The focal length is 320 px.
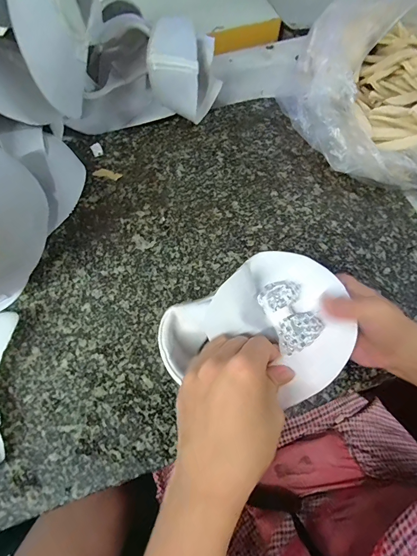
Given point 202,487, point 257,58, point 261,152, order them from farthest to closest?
point 257,58 > point 261,152 > point 202,487

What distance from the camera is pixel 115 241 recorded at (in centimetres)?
34.6

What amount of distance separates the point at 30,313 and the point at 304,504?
1.165 ft

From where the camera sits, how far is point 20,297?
31.9 cm

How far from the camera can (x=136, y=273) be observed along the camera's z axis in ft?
1.088

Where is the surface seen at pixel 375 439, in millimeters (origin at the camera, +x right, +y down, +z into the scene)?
(199, 193, 378)

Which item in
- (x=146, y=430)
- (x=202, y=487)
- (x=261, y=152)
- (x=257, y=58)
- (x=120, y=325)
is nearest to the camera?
(x=202, y=487)

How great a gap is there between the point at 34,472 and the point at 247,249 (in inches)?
11.00

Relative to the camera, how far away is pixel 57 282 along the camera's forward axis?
32.7 centimetres

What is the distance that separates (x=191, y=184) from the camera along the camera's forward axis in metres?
0.378

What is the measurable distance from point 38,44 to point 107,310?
231 millimetres

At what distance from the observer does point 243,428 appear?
17.8 cm

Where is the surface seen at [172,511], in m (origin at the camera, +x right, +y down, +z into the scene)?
(-0.019, 0.124, 0.169)

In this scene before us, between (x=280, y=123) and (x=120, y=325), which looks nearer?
(x=120, y=325)

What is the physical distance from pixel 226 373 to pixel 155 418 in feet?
0.414

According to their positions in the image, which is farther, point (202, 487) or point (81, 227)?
point (81, 227)

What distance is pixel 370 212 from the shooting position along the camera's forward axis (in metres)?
0.366

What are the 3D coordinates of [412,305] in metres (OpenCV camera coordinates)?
(0.209, 0.028, 0.325)

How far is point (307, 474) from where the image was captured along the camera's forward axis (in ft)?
1.168

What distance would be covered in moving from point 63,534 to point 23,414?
0.930 feet

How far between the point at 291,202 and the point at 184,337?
20.4 centimetres

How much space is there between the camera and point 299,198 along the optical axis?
0.372m

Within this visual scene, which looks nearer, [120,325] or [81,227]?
[120,325]
